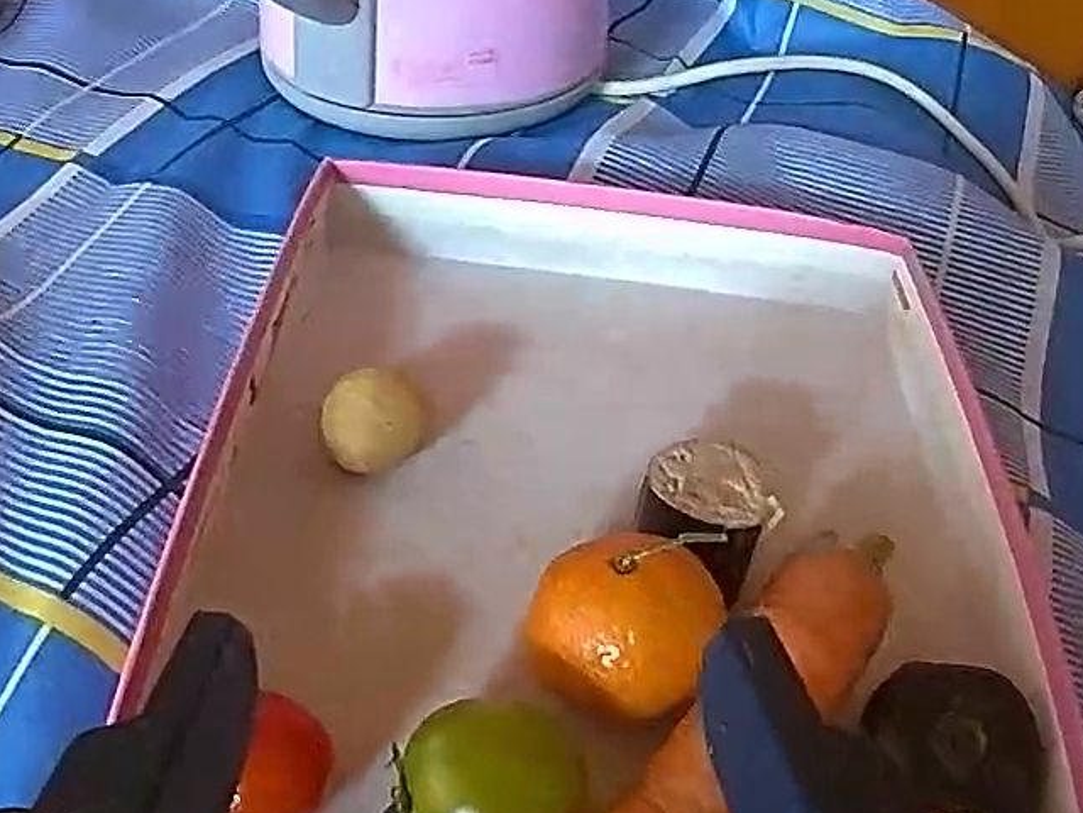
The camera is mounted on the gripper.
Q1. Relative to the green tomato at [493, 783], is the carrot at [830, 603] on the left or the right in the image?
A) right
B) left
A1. A

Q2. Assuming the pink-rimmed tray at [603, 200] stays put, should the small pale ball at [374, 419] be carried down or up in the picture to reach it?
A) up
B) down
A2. A

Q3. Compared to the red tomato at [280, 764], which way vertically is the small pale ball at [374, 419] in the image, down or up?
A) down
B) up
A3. B

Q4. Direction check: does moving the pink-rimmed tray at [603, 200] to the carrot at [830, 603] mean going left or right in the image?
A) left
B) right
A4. B

